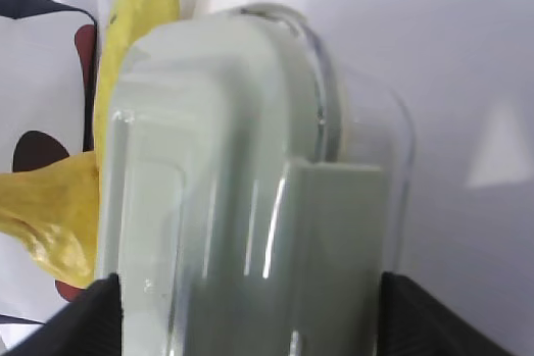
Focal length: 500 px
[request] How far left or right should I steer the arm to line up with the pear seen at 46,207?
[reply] 10cm left.
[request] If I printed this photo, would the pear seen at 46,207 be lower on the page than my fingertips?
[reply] No.
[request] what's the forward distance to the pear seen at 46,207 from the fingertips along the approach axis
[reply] Around 13cm.
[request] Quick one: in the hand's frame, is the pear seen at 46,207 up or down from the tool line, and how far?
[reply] 3cm down.
